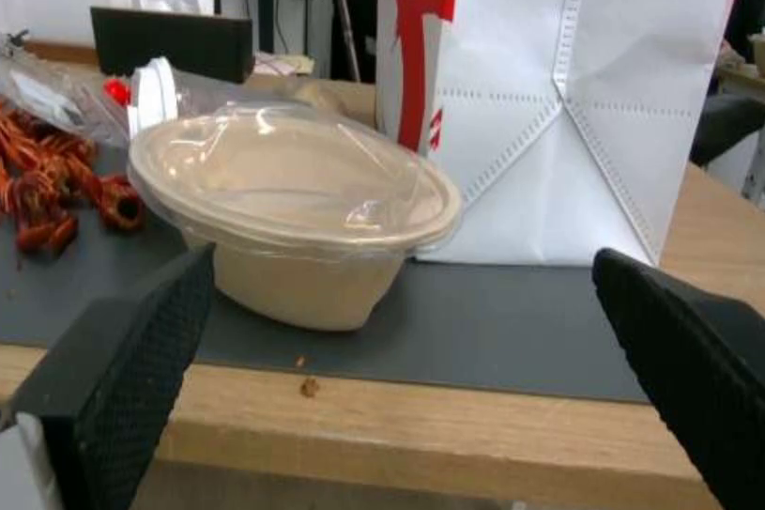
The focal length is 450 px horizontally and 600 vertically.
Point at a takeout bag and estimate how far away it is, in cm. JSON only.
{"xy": [551, 28], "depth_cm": 30.1}
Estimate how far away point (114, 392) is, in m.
0.075
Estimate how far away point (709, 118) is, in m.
1.593
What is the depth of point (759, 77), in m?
1.216
